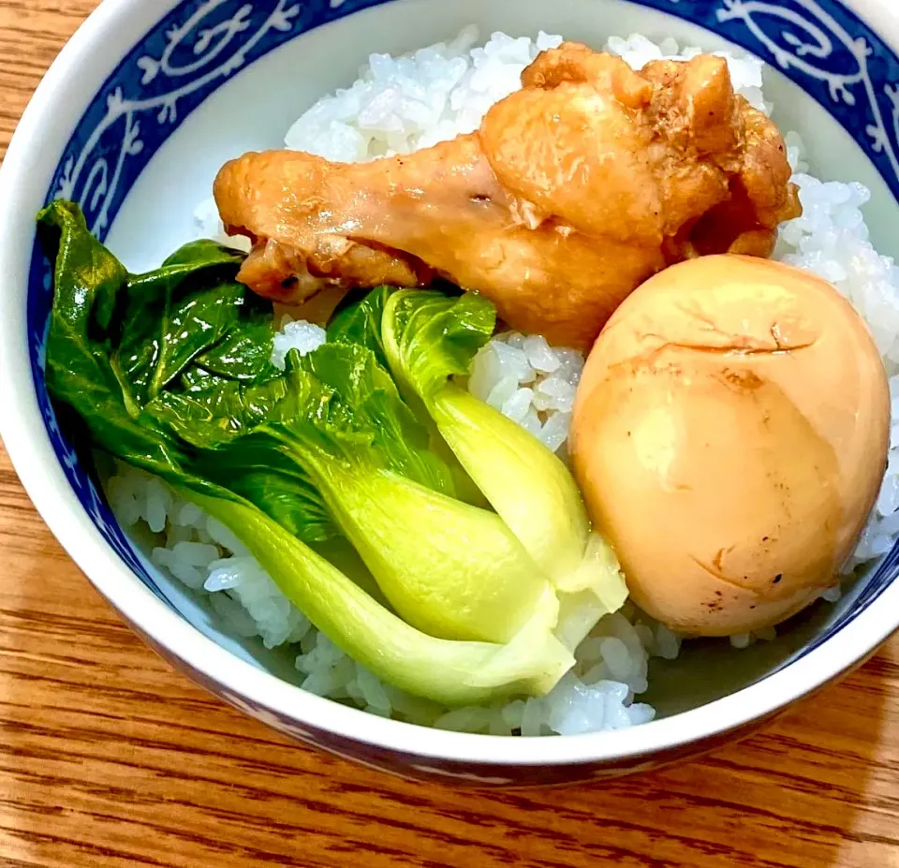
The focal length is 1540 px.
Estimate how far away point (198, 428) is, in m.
0.23
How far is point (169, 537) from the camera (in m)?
0.24
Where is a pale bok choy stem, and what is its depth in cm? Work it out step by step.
Pixel: (389, 630)
Endpoints: (178, 492), (540, 695)
Apparent span = √((540 − 178)² + (695 − 492)²) = 415 px
True span ≈ 5.8 cm
Distance = focal length × true span ÷ apparent span = 1540 × 5.8 ÷ 415 = 21.5 cm
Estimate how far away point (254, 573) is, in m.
0.23
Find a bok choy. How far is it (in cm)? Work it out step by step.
Pixel: (298, 468)
Endpoints: (39, 228), (549, 685)
Apparent span = √((549 − 39)² + (685 − 228)²) = 685 px
True span ≈ 10.0 cm
Distance = focal length × true span ÷ apparent span = 1540 × 10.0 ÷ 685 = 22.5 cm
